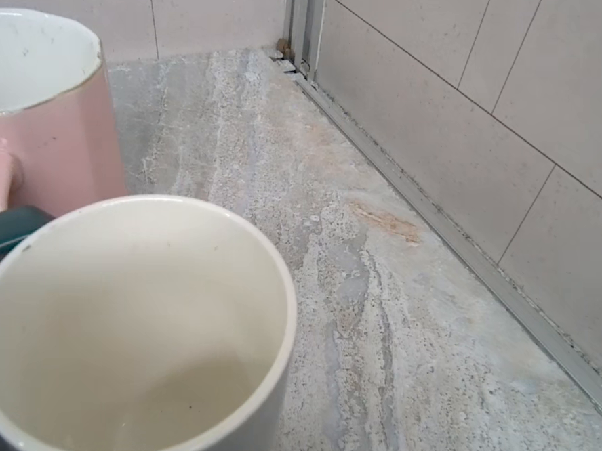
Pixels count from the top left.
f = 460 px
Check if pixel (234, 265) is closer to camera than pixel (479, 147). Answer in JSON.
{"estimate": true}
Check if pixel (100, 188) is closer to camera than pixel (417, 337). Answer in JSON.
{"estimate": true}
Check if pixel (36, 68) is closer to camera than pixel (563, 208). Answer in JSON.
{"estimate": true}
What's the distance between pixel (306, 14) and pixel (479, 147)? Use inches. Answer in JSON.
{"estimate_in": 9.8}
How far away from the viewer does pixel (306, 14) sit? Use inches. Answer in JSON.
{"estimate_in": 19.7}
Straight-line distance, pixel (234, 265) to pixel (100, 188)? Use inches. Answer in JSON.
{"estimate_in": 3.1}
